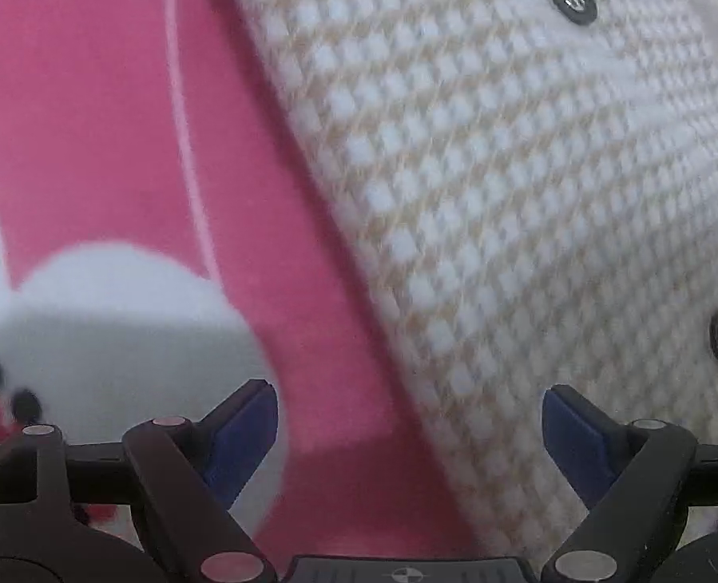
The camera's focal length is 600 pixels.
How far back from the lens is the surface at [641, 443]? No need to be exact. Reply in plain English.
Roughly 4 inches.
Quick one: depth of the surface at [450, 206]? No need to be exact. Reply in plain English.
Looks like 6 inches.
How far is the surface at [166, 154] located from the surface at [173, 61]? No need to be exact. Reply in plain English.
It comes to 1 inch.
How far away from the viewer does the surface at [166, 154] sit? No need to be exact. Reply in plain English.
The depth is 6 inches.
What's the distance from my viewpoint to the surface at [173, 61]? No need to be exact. Reply in plain English.
Roughly 6 inches from the viewpoint.
Depth estimate for the surface at [167, 263], please. No need to be exact. Reply in plain English.
6 inches, roughly.
Which is the more faraway one, the surface at [114, 495] or the surface at [243, 131]? Reply in plain English.
It would be the surface at [243, 131].
